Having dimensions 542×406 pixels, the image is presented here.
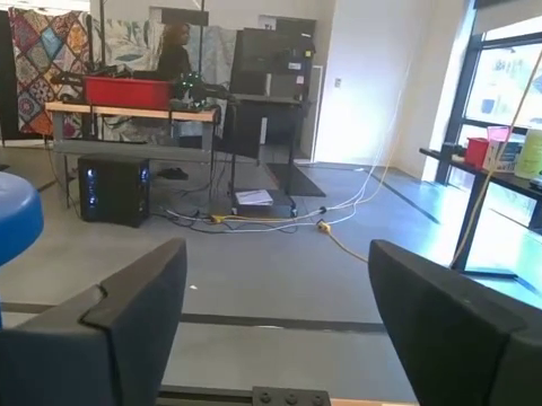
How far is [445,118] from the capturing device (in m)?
5.073

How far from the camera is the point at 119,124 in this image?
9.353ft

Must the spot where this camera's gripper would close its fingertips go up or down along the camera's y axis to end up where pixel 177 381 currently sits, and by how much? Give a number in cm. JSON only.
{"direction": "down", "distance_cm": 67.5}

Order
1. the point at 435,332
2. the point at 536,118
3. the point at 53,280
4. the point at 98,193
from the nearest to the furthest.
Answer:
the point at 435,332, the point at 53,280, the point at 98,193, the point at 536,118

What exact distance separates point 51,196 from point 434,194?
4.276 meters

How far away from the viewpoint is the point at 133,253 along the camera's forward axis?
91.28 inches

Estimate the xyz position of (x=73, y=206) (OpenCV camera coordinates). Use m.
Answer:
(-1.672, 0.033, 2.955)

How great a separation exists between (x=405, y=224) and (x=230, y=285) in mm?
2032

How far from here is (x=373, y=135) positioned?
5379mm

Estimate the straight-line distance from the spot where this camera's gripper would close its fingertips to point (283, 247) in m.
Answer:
2.605

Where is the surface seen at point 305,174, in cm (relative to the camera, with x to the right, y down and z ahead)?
(43.9, -38.1, 487.2)

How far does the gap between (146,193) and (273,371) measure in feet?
5.802

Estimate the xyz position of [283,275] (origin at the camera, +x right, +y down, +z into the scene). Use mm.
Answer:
(74, 452, 2290)

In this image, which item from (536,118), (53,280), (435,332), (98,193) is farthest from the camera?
(536,118)

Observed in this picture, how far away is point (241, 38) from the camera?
2879 millimetres

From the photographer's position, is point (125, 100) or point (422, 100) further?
point (422, 100)

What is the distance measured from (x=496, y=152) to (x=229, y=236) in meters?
1.759

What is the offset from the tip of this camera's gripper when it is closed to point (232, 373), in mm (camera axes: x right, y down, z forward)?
(-161, 672, 1353)

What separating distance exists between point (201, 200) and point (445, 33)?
3.884m

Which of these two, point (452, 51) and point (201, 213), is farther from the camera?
point (452, 51)

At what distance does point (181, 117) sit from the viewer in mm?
2721

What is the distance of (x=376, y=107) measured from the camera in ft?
17.278

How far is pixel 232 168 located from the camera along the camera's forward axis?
3331mm

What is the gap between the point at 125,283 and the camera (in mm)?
74

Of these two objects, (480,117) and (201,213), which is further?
(480,117)

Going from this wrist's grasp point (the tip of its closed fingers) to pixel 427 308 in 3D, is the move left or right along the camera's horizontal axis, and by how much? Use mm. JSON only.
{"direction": "right", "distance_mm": 32}

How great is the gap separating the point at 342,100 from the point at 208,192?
2.856 meters
